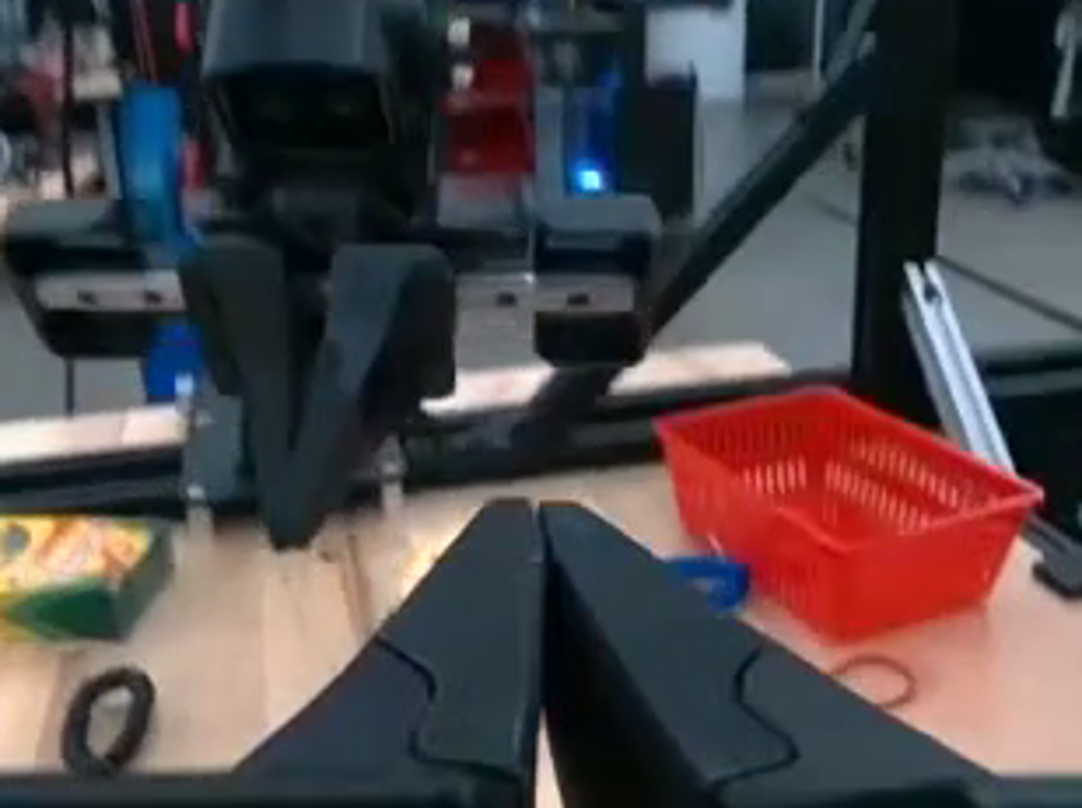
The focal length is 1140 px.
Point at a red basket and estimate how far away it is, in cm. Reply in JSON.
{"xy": [905, 543], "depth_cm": 47.8}
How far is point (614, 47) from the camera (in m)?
3.656
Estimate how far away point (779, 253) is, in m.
3.673
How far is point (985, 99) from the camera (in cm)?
374.9
